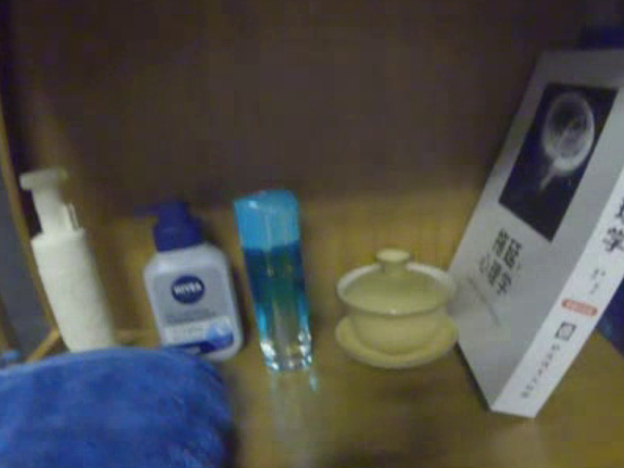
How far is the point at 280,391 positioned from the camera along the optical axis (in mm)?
330

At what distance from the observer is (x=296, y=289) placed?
1.115ft

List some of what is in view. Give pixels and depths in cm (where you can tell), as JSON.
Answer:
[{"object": "folded blue towel", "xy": [60, 467], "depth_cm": 18.9}, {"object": "blue cap", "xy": [175, 226], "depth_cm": 34.8}, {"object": "saucer", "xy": [384, 360], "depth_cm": 32.7}, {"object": "clear blue bottle", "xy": [274, 278]}, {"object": "white pump bottle", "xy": [68, 263], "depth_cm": 35.2}, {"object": "wooden panel", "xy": [304, 58], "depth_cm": 37.3}]

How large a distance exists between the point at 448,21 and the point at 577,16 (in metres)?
0.113

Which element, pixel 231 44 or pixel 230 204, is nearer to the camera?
pixel 231 44

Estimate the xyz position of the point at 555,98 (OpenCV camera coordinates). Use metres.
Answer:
(0.161, -0.111, 0.311)

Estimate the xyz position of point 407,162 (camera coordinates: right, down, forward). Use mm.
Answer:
(74, -66, 398)

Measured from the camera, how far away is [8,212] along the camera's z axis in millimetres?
382

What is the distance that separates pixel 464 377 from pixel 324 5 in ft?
1.072

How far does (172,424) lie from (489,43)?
372 millimetres

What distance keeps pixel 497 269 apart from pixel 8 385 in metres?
0.321

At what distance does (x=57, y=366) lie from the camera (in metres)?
0.276

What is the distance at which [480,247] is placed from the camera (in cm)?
36.4

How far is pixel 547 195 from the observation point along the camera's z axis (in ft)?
0.945

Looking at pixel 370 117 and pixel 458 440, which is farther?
pixel 370 117

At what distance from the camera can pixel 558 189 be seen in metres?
0.276

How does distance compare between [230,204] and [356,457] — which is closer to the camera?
[356,457]

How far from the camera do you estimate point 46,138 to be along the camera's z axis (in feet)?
1.294
